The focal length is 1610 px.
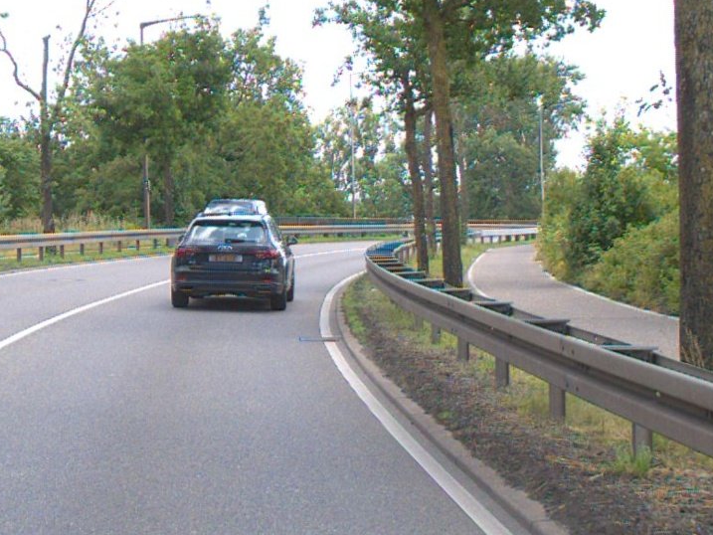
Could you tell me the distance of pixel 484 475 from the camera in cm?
933

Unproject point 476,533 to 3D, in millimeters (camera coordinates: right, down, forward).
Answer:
(562, 1208, 7862)

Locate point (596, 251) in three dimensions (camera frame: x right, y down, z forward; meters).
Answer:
(4.10, -0.29, 28.55)

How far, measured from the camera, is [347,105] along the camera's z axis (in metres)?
32.6

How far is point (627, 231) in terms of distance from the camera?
84.8 feet

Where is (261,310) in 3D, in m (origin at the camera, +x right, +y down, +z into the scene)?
(-1.45, 0.63, 24.53)

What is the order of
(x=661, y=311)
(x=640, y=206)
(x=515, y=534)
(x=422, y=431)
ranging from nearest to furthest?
(x=515, y=534)
(x=422, y=431)
(x=661, y=311)
(x=640, y=206)

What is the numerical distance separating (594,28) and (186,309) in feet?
23.6

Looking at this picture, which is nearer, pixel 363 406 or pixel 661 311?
pixel 363 406

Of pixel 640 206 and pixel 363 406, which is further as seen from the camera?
pixel 640 206

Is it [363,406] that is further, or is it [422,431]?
[363,406]

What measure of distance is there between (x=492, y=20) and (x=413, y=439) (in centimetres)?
1248

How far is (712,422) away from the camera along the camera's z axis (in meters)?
7.12

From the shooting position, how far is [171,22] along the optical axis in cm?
5715

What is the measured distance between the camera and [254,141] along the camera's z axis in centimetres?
7248

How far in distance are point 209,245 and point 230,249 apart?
311 mm

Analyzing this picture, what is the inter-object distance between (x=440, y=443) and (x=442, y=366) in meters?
3.50

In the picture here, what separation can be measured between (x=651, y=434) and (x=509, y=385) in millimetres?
3935

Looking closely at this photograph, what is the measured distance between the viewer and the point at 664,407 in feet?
25.1

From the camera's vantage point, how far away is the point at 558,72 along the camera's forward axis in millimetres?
31897

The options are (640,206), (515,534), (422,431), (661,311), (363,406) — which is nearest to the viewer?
(515,534)

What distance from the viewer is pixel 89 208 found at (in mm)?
71695

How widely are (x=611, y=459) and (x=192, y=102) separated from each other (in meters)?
48.3
